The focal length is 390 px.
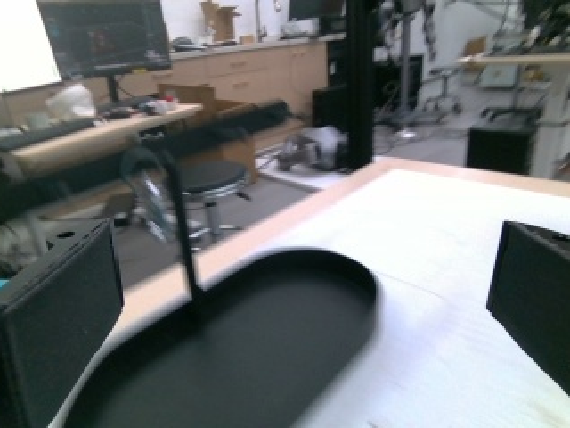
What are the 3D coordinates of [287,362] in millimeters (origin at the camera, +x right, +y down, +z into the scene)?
(2, 125, 325)

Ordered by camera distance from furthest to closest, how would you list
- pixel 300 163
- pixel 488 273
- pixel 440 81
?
pixel 440 81, pixel 300 163, pixel 488 273

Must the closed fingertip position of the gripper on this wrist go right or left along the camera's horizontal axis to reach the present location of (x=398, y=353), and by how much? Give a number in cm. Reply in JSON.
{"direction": "right", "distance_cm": 8.9}

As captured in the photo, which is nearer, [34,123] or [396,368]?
[396,368]

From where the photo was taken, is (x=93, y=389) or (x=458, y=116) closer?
(x=93, y=389)

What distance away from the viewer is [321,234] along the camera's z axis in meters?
0.53

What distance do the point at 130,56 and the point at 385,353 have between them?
178.2cm

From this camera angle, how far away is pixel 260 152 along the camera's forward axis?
3045 millimetres

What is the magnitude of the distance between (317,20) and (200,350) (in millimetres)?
3759

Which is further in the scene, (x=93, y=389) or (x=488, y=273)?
(x=488, y=273)

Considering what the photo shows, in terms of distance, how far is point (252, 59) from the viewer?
2914 millimetres

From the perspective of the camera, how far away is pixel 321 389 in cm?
28.1

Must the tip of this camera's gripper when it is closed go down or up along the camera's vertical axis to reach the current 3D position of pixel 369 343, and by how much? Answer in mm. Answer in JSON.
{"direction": "down", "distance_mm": 104}

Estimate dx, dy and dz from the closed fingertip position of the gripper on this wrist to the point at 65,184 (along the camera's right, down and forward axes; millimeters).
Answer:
(-139, -24, 115)

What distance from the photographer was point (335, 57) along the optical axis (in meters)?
3.55

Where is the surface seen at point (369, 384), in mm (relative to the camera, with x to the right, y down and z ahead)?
(65, 131, 300)

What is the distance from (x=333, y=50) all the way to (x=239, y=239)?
3.37 metres

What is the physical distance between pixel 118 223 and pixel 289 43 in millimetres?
2028

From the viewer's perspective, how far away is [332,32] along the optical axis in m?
3.56

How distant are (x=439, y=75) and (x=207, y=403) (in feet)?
15.08

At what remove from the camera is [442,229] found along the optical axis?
51.4 centimetres

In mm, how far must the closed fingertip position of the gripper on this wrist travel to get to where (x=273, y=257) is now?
323

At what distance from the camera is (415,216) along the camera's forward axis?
1.806ft

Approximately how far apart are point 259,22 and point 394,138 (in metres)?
1.51

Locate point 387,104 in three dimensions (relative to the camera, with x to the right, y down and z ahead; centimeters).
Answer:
(102.8, -110.7, 394.4)

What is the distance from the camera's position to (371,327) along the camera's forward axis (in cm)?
32.8

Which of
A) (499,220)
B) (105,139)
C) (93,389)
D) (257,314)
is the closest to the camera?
(93,389)
